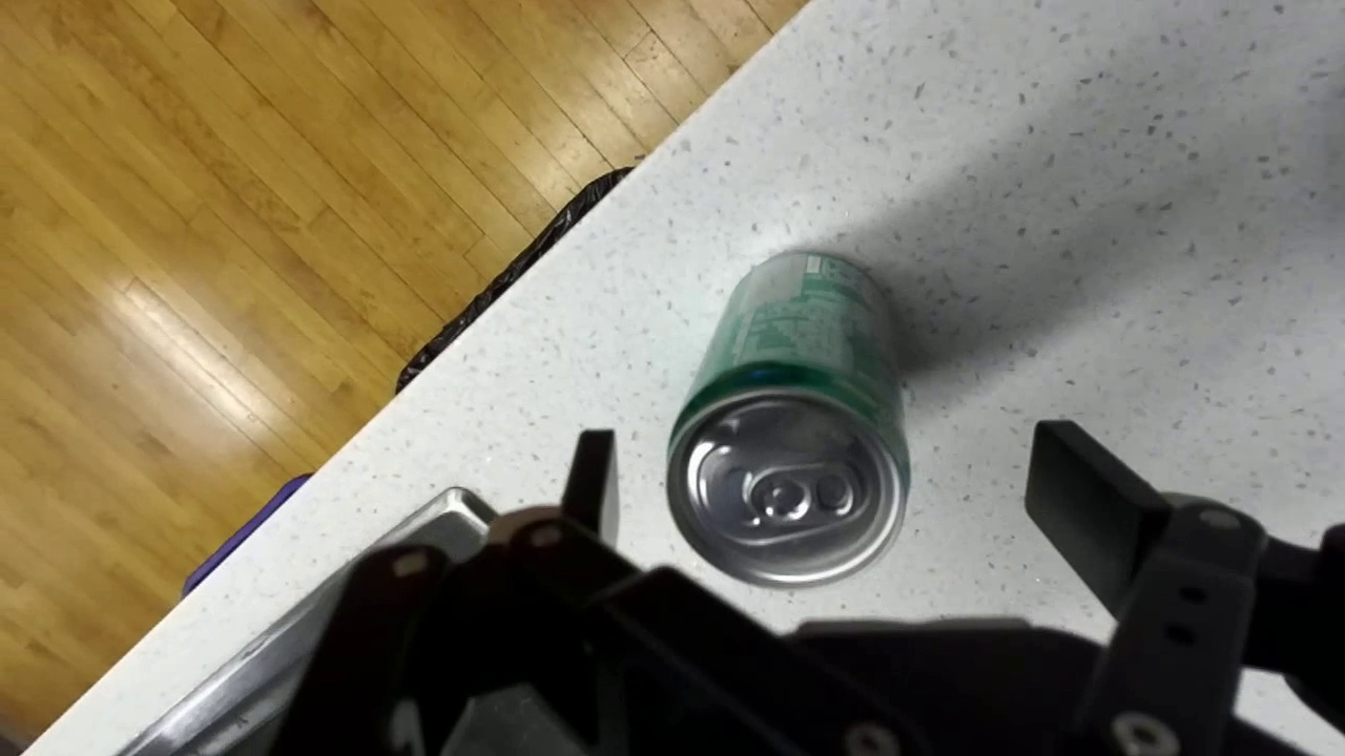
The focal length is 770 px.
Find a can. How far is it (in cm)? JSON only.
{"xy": [786, 444], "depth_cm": 16.3}
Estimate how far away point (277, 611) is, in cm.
36.8
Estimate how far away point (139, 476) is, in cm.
150.3
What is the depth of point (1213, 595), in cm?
9.4
